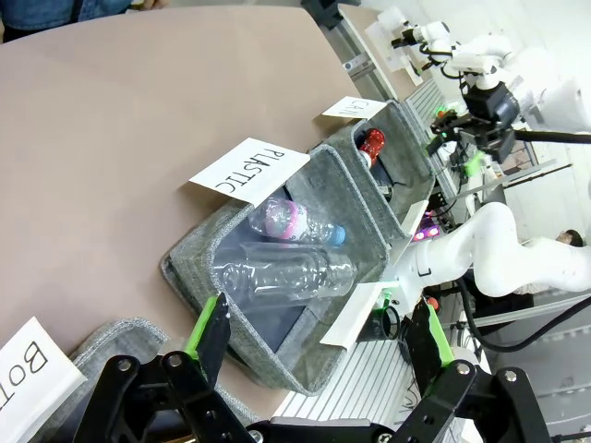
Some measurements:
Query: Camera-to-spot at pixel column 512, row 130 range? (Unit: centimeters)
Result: 43.8 centimeters
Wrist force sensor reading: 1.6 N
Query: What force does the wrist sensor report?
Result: The wrist sensor reports a force of 1.6 N.
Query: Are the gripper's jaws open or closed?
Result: The gripper's jaws are open.
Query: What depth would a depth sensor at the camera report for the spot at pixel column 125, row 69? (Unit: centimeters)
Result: 37.7 centimeters
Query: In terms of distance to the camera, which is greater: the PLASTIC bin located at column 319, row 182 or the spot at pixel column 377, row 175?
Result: the spot at pixel column 377, row 175
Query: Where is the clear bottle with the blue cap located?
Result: In the grey bin labelled PLASTIC
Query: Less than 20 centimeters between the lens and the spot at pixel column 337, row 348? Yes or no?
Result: no
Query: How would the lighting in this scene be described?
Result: Bright, with an overexposed background
